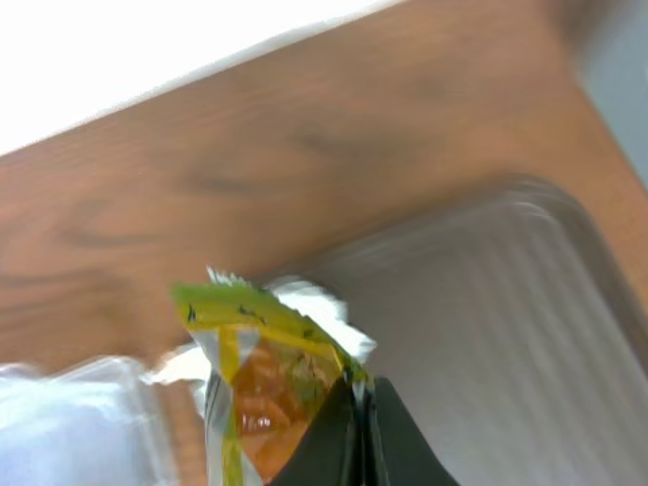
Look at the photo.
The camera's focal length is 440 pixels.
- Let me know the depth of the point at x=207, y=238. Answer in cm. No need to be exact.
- 35 cm
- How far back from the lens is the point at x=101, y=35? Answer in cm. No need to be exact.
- 33 cm
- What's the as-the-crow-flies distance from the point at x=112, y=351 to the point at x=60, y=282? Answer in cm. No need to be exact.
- 7 cm
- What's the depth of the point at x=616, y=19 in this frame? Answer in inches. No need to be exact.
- 11 in
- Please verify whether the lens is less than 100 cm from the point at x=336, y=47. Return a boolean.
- true
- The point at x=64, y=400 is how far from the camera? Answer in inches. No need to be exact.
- 13 in
